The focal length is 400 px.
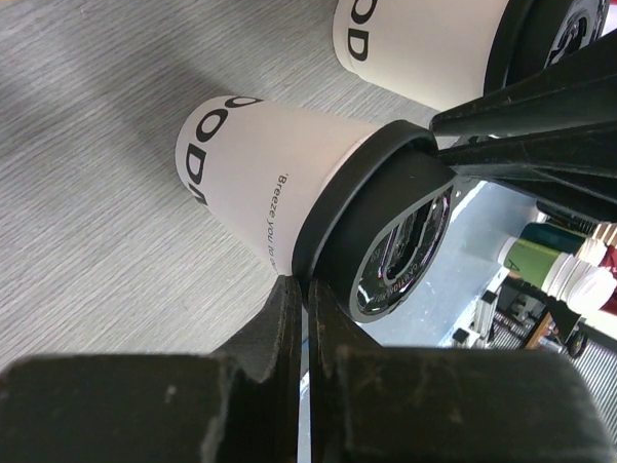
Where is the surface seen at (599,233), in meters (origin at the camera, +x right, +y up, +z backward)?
(0.559, -0.004, -0.763)

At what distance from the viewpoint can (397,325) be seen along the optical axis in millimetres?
563

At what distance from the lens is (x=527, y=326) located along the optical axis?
115.33 inches

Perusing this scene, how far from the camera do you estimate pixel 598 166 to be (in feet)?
0.397

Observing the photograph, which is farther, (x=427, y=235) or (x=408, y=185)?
(x=427, y=235)

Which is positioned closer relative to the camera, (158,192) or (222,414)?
(222,414)

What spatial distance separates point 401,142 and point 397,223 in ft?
0.096

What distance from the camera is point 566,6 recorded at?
0.533 feet

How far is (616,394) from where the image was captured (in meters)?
2.896

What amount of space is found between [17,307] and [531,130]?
0.765ft

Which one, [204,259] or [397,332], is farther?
[397,332]

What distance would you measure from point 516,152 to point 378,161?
5.0 centimetres

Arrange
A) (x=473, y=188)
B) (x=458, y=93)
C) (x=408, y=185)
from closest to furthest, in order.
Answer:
(x=408, y=185), (x=458, y=93), (x=473, y=188)

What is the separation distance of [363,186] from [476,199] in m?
0.489

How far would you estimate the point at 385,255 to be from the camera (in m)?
0.150

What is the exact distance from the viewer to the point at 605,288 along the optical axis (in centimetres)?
70.4

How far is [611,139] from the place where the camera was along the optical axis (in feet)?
0.389

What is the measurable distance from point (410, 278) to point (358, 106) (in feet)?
0.552

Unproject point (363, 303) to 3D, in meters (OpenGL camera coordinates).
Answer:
(0.021, -0.027, -0.151)

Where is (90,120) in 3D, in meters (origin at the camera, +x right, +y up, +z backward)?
(-0.094, 0.048, -0.174)

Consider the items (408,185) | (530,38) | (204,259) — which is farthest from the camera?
(204,259)

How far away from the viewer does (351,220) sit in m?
0.134

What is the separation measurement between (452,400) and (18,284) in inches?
8.14
